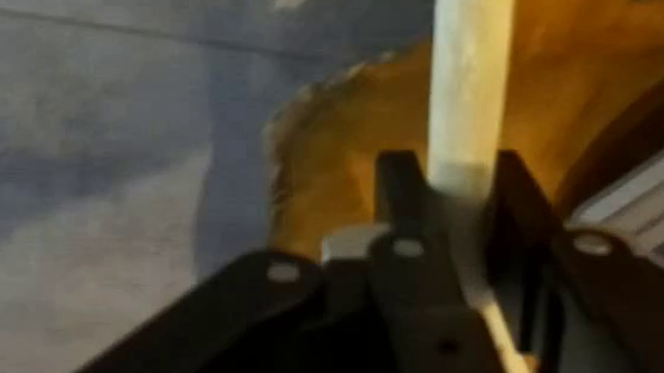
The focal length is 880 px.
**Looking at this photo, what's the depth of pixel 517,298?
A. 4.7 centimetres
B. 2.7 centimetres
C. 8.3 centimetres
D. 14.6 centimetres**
D.

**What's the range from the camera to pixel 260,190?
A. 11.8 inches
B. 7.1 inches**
A.

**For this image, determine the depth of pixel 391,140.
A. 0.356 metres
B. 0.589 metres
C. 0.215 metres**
C.

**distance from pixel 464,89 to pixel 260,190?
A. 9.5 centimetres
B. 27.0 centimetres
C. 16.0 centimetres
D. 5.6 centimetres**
C.

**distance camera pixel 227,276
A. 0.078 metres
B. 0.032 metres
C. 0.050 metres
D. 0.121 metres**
D.

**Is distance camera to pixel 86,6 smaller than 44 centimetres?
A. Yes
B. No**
A.

